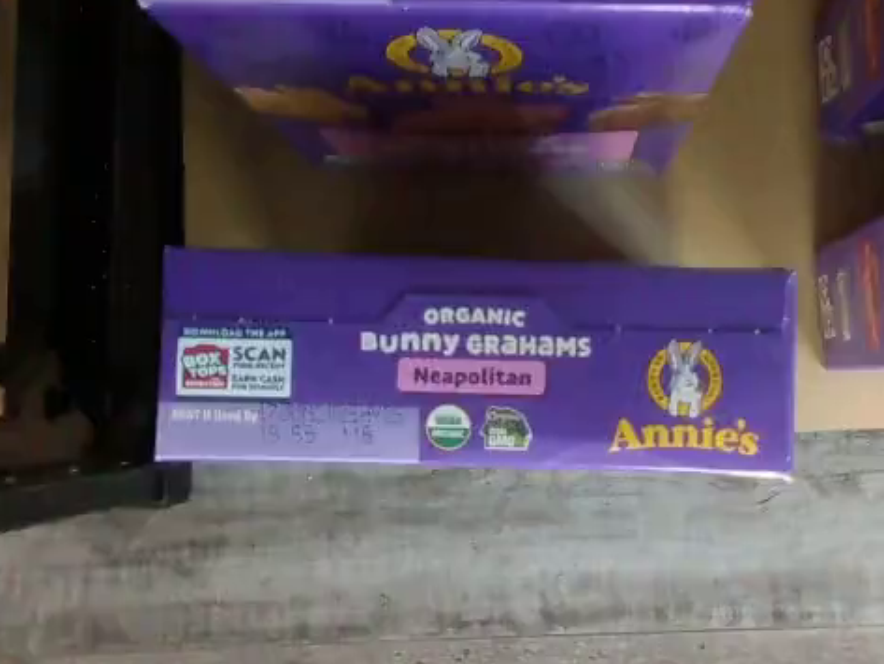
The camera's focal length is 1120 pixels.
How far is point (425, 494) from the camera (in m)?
0.511
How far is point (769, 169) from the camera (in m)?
0.445
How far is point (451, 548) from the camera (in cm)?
50.6
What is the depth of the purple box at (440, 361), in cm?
24.0
